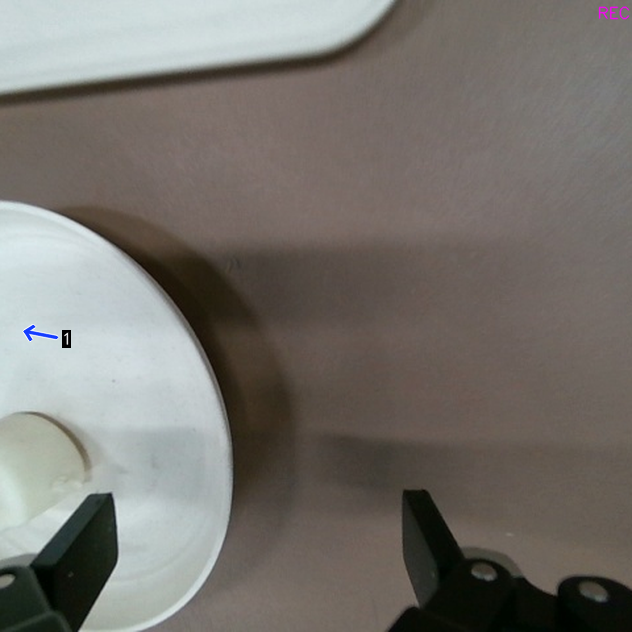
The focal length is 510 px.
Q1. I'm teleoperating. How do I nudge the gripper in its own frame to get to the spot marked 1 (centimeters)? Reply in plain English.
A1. 11.2 cm to the left, 4.5 cm up and 7.8 cm forward.

